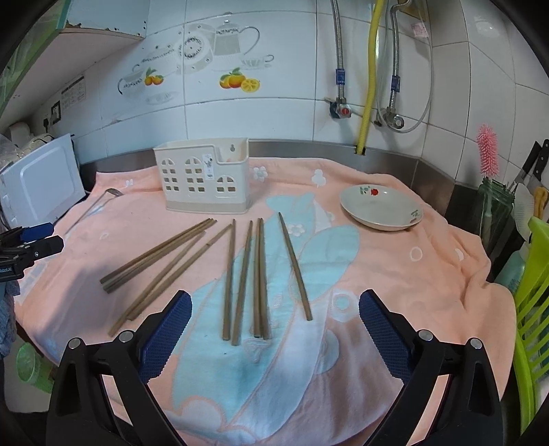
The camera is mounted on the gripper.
Camera-to-spot at x=145, y=180 range? In cm, please. A rough figure will do. Tell me briefly. About 51 cm.
What's the depth to the spot at x=129, y=204? In cm, please. A rough figure will do. Tell me briefly. 45 cm from the camera.
Tell me the distance between the spot at x=162, y=111 and the spot at x=397, y=290. In cm, please. A rough figure will do. Tell me briefly. approx 65 cm
Any idea how far the spot at x=145, y=180 is from the spot at x=226, y=125? In cm, please. A rough figure will do. Tell me briefly. Roughly 27 cm.
how far away is the spot at x=162, y=111 from the camera in this shot
In cm, please. A rough figure will do. Tell me briefly. Roughly 44 cm from the viewpoint.
I'm wondering how far the spot at x=111, y=215 is from the spot at x=251, y=187. In cm, please. A rough figure will do. Tell me briefly. Just about 37 cm.
